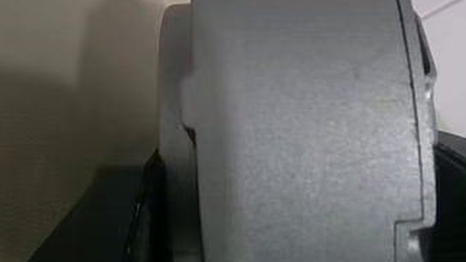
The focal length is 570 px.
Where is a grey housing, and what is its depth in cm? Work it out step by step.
Pixel: (297, 71)
Edges: (165, 162), (432, 157)
Size in the image = √((432 - 165)² + (162 - 157)²) = 267 px
True size ≈ 3.6 cm
Depth = focal length · true size / size in the image = 570 · 3.6 / 267 = 7.7 cm
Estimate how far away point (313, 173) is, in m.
0.069
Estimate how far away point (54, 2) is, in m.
0.143
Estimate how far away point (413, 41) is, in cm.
7.5
